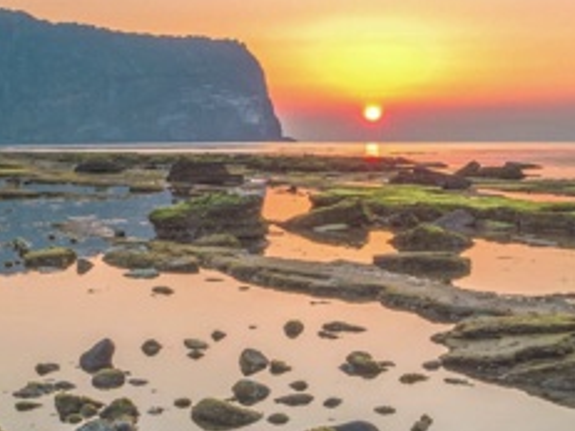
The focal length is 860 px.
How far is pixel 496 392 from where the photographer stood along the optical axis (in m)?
27.3

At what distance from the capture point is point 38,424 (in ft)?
69.7

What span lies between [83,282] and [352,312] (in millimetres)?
13884

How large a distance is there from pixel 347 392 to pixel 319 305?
45.7ft

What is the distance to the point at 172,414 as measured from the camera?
22747 millimetres

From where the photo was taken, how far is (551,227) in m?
77.3

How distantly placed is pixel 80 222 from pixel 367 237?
79.5 ft

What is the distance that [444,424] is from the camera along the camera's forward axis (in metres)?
23.8

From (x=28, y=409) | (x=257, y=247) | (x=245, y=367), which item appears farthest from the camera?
(x=257, y=247)

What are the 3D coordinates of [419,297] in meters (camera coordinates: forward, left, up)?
(40.66, -5.76, -3.77)

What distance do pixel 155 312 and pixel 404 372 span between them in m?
12.0

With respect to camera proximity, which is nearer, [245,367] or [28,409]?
[28,409]

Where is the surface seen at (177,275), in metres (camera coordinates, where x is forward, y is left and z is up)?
(46.97, 6.02, -3.29)

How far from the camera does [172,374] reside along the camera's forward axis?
26866mm

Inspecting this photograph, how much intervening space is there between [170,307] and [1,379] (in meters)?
13.1

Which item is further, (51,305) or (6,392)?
(51,305)

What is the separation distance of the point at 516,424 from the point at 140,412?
32.7 ft

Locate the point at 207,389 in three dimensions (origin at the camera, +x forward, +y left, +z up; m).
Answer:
(25.42, 2.37, -5.19)

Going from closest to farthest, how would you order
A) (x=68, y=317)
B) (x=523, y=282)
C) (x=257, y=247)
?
(x=68, y=317), (x=523, y=282), (x=257, y=247)

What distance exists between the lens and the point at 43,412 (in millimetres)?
22243

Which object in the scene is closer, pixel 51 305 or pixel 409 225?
pixel 51 305

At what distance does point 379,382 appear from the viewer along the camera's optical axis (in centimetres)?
2739

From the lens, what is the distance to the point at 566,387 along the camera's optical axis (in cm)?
2781
